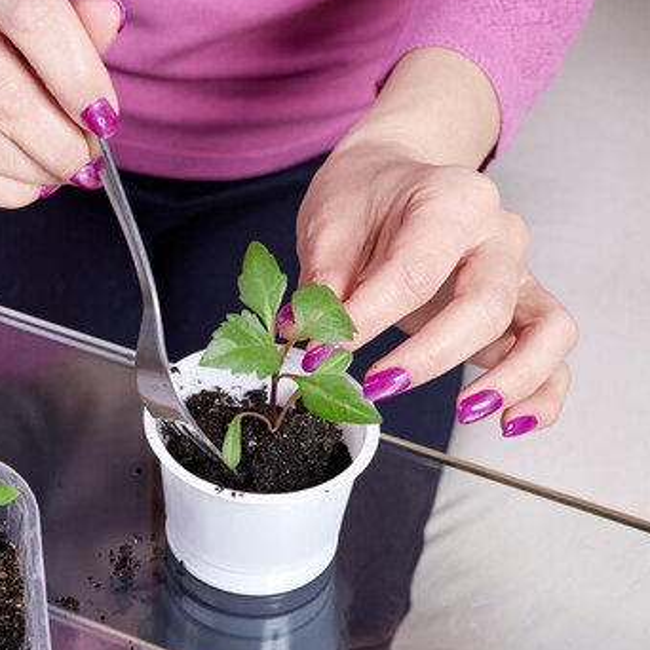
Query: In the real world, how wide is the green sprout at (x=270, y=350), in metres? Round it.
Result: 0.06 metres
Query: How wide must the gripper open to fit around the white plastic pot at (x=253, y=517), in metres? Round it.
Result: Close to 0.08 metres.
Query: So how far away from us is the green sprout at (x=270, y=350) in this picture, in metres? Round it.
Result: I'd say 0.67 metres.
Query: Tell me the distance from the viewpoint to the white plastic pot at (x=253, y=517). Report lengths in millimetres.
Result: Maybe 677 millimetres.
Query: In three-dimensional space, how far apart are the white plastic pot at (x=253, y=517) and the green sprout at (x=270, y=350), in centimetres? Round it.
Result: Looks like 5 centimetres.
